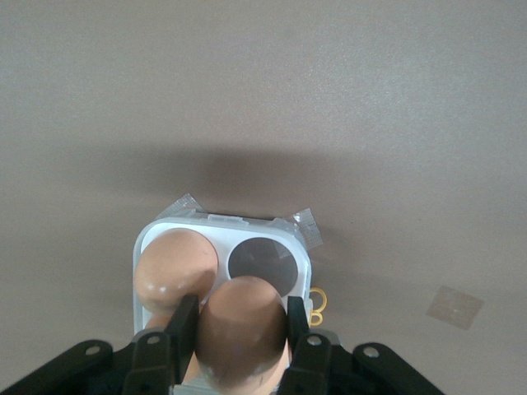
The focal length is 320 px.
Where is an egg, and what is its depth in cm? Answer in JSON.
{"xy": [178, 263], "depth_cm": 15.5}
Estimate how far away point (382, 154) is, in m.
0.19
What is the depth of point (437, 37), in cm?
17.7
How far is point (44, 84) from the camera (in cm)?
20.6
